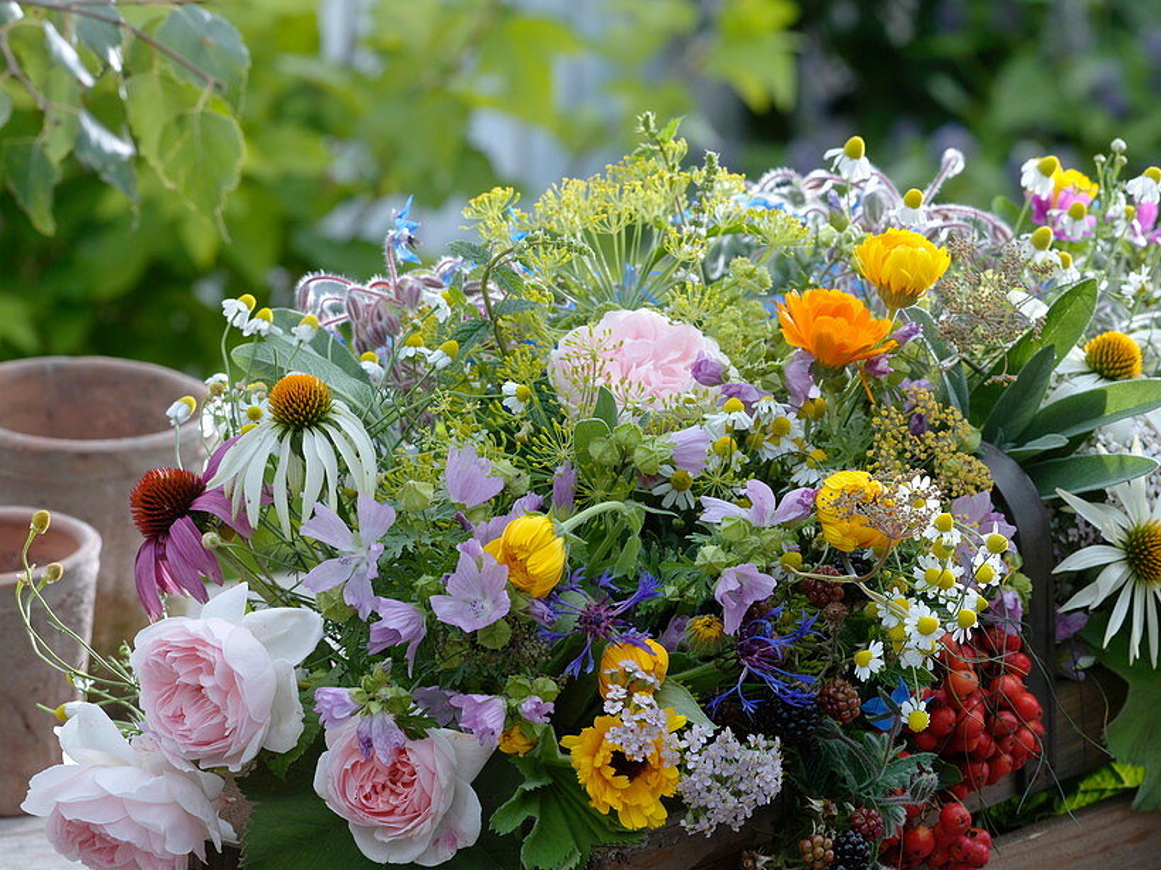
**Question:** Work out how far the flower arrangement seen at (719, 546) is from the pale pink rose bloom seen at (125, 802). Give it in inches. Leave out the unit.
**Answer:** 10.6

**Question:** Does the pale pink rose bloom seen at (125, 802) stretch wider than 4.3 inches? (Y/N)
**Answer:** N

